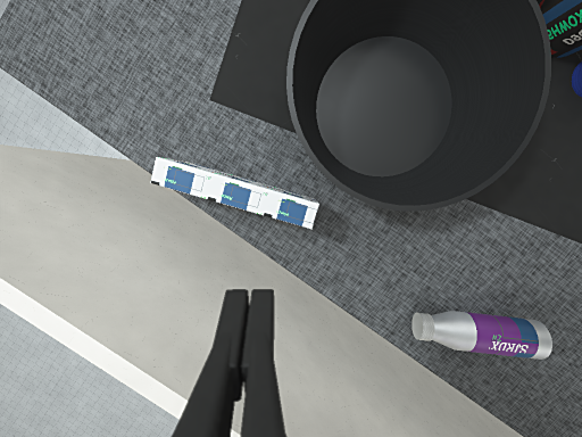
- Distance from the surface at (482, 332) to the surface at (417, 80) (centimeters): 28.6
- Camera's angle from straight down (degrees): 8
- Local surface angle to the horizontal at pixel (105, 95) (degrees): 0
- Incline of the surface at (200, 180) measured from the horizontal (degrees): 0
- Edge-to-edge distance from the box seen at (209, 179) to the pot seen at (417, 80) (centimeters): 2.2
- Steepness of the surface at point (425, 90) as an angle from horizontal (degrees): 0
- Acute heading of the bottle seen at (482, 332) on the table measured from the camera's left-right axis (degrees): 6
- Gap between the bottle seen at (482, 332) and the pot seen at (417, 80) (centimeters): 14.1
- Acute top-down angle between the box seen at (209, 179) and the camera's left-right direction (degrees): 16
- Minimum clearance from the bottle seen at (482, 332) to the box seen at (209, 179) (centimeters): 16.8
